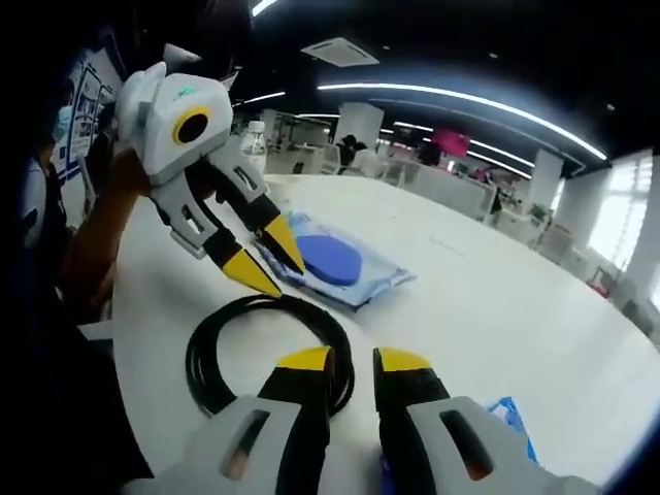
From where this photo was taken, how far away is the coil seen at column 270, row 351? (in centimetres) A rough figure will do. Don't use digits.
Sixteen centimetres

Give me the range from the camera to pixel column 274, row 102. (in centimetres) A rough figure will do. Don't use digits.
Four hundred thirty-four centimetres

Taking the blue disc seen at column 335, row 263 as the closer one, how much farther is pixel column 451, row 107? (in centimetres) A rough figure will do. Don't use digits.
Three hundred forty-four centimetres

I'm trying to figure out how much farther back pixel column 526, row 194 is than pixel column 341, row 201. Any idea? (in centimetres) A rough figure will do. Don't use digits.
Three hundred forty-two centimetres

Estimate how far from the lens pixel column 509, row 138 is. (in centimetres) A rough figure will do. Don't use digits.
Three hundred sixty-five centimetres

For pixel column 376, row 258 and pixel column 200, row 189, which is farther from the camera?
Pixel column 376, row 258

